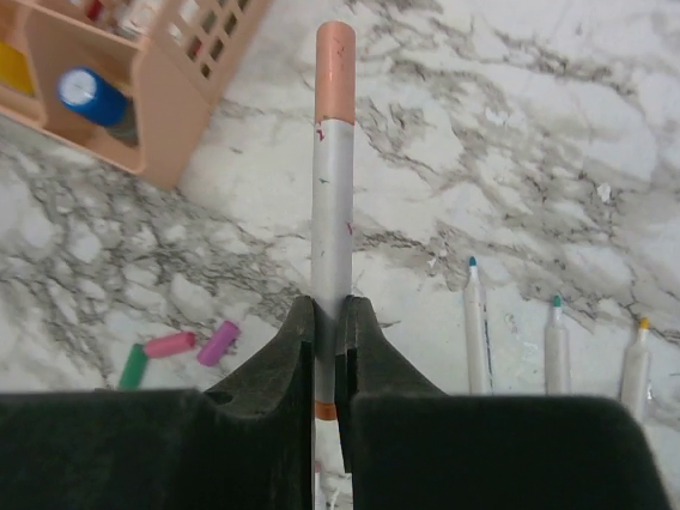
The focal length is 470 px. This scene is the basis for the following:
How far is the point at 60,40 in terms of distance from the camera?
0.293 meters

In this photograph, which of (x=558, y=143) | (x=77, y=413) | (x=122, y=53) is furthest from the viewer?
(x=558, y=143)

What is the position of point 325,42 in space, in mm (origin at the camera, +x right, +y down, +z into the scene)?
(-5, -67, 146)

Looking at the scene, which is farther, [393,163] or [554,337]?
[393,163]

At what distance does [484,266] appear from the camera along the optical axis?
0.299 meters

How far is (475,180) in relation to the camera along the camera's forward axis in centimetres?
30.9

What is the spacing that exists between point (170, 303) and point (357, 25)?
9.40 inches

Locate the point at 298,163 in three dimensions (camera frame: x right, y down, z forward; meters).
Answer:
(-0.029, -0.064, 0.329)

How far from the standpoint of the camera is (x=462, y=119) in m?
0.317

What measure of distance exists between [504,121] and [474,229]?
77 mm

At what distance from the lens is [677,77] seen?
29.9cm

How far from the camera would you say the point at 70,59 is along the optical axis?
307mm

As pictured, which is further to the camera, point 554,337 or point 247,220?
point 247,220

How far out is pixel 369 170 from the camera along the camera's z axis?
0.321 m

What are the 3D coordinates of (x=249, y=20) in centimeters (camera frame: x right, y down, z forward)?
(-6.5, -17.0, 33.9)

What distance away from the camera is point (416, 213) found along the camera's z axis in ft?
1.021

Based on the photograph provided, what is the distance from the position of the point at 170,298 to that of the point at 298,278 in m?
0.091

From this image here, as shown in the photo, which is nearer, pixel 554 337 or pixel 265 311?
pixel 554 337

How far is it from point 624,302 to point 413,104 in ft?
0.612

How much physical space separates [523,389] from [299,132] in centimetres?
22.5

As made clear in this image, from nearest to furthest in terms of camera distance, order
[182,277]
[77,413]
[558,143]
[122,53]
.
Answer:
[77,413] → [122,53] → [558,143] → [182,277]

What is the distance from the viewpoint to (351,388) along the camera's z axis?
80mm

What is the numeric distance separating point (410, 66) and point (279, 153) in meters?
0.111
